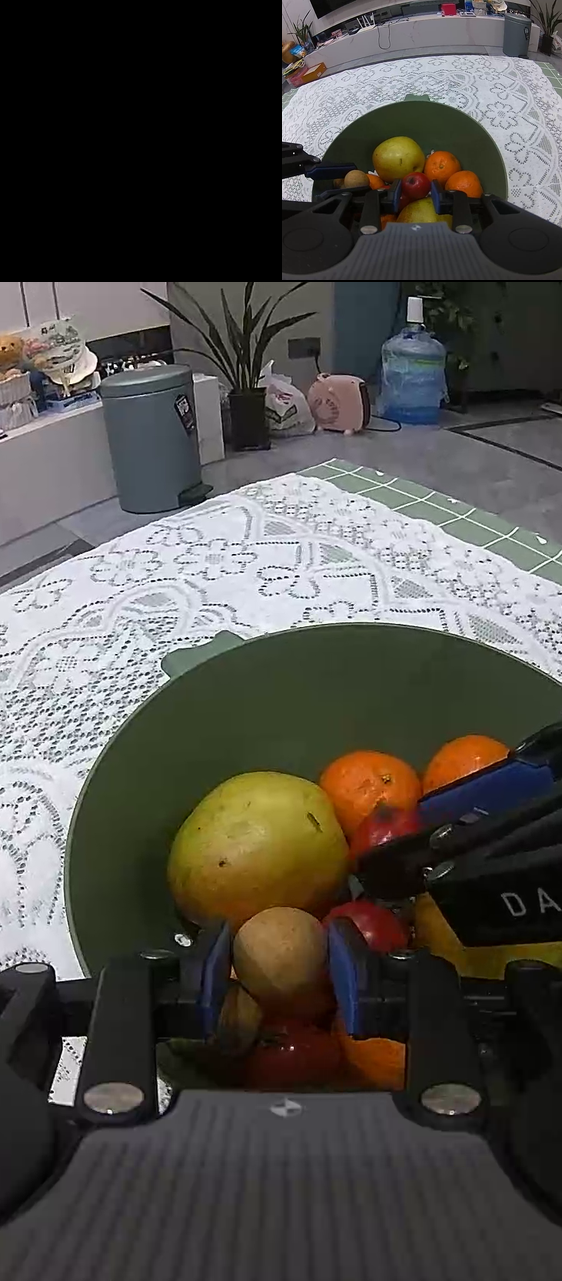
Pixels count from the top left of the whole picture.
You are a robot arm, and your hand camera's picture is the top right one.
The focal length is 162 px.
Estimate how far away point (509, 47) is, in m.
1.064
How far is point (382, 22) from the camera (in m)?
1.340
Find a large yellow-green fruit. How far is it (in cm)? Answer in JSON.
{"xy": [397, 158], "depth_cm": 17.9}
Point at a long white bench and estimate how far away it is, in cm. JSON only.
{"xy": [419, 34], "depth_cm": 130.5}
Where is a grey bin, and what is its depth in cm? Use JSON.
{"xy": [517, 34], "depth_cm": 90.5}
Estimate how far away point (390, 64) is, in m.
0.441
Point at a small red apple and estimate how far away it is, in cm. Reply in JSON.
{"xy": [415, 185], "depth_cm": 14.0}
